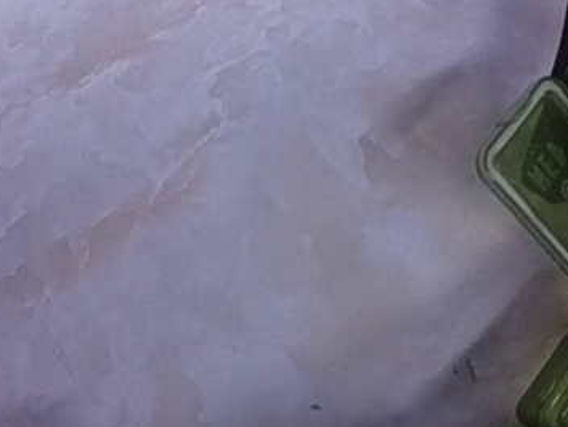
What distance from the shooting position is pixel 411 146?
14.2 centimetres

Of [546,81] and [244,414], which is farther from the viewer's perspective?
[244,414]

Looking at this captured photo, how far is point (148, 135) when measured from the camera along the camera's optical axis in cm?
14.8

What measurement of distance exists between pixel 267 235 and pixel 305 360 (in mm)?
31

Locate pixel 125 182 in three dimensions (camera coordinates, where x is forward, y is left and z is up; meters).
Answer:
(0.145, 0.041, 0.008)

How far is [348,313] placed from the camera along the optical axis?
0.130m

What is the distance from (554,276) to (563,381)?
36 millimetres

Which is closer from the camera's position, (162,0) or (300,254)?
(300,254)

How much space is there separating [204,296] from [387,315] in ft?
0.143

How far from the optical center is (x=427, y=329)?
0.128 metres

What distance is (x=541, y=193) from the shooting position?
0.346 ft

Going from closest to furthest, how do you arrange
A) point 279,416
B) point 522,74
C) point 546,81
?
point 546,81, point 279,416, point 522,74

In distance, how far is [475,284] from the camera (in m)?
0.130

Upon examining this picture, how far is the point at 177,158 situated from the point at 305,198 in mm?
35

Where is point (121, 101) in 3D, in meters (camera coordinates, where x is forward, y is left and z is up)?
(0.152, 0.046, 0.031)

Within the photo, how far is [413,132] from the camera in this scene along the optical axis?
143 mm

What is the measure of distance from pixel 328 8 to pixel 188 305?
0.091 meters

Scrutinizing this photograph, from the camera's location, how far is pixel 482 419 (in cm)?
12.0

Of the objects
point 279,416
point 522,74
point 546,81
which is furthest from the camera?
point 522,74

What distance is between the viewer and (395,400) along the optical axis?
12.3 cm

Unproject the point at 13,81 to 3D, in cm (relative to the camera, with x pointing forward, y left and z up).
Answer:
(15.8, 8.4, 4.0)
